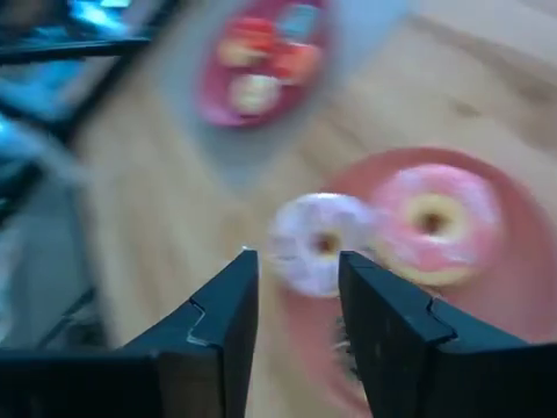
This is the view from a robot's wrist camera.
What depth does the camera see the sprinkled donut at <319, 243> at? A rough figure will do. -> Somewhere near 29 centimetres.
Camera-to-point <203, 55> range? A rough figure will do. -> About 51 centimetres.
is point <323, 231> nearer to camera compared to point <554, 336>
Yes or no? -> no
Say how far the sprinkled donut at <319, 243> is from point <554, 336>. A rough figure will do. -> The distance is about 15 centimetres.
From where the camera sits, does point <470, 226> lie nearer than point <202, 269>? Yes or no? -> yes
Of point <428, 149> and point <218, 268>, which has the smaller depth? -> The closer one is point <428, 149>.
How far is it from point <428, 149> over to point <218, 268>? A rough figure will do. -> About 23 centimetres.
